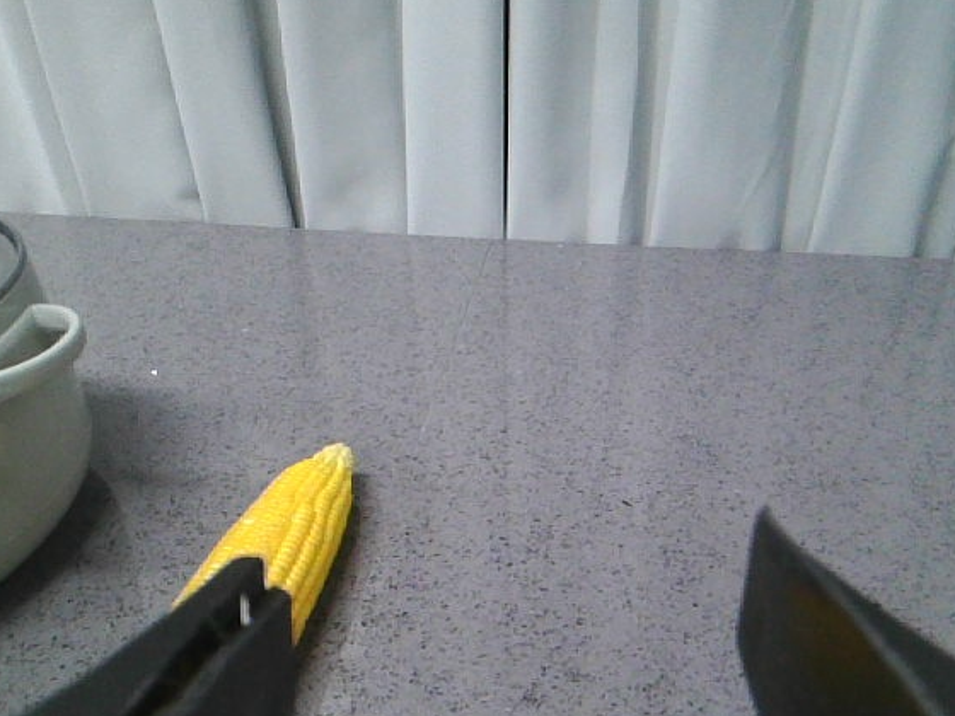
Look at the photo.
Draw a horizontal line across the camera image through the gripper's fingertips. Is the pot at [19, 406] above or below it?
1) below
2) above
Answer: 2
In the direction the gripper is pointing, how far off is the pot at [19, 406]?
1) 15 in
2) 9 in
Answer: 2
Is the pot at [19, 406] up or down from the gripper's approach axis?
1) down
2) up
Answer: 1
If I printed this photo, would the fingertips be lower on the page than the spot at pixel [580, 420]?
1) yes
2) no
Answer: 1
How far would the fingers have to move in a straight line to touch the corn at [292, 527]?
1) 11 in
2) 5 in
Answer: 1
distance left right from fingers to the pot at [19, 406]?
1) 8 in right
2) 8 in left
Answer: 2
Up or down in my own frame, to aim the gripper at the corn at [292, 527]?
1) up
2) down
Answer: 2
